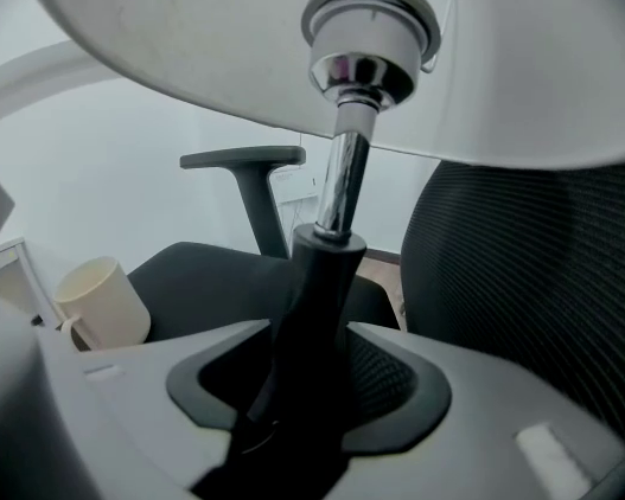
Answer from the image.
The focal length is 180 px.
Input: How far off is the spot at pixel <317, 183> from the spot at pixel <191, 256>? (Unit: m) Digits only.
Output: 0.943
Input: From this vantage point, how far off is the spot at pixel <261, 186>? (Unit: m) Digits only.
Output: 0.267
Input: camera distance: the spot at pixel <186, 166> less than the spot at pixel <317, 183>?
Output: Yes
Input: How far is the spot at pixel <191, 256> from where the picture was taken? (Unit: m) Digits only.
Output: 0.267
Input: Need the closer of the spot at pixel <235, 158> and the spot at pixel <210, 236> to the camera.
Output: spot at pixel <235, 158>
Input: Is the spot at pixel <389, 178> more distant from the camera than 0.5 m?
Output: Yes
